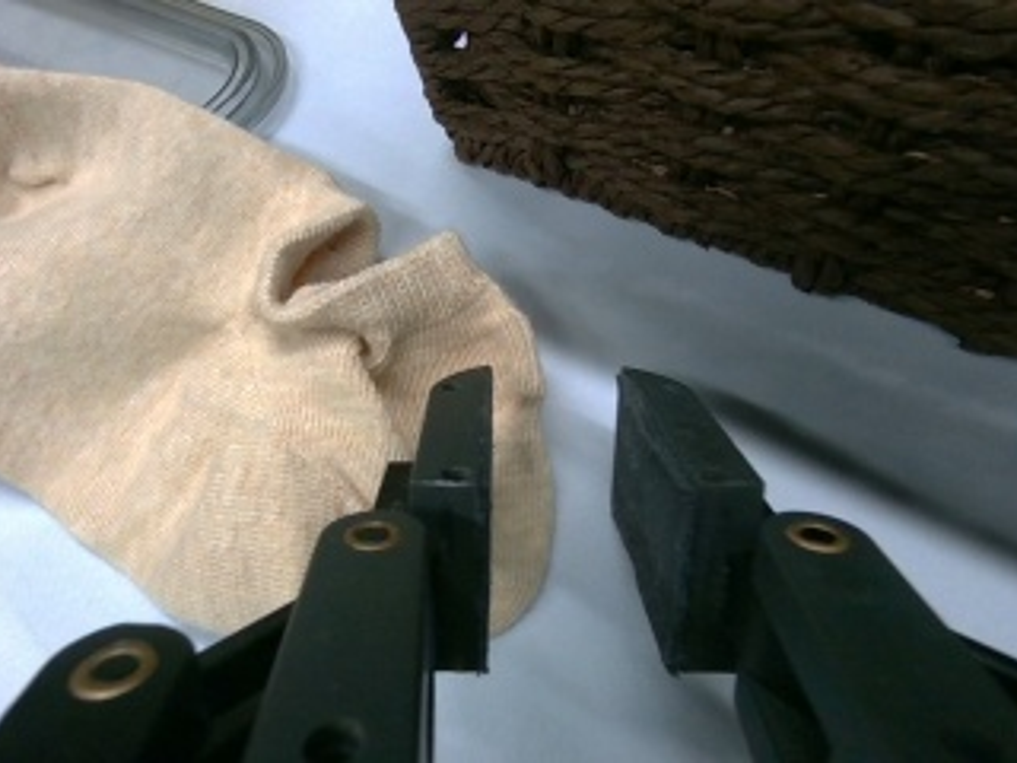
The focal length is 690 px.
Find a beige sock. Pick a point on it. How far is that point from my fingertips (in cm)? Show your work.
Where the fingertips would meet: at (551, 421), depth ≈ 11.2 cm
Beige sock: at (144, 367), depth ≈ 11.1 cm
Ahead = object depth − fingertip depth = 11.1 − 11.2 = -0.1 cm
Right of the fingertips ≈ -6.6 cm
Down from the fingertips ≈ -0.9 cm
Straight-line distance = √(ahead² + right² + down²) = √((-0.1)² + (-6.6)² + (-0.9)²) = 6.7 cm
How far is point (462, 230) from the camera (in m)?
0.144
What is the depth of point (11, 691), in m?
0.110
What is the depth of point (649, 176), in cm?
12.3
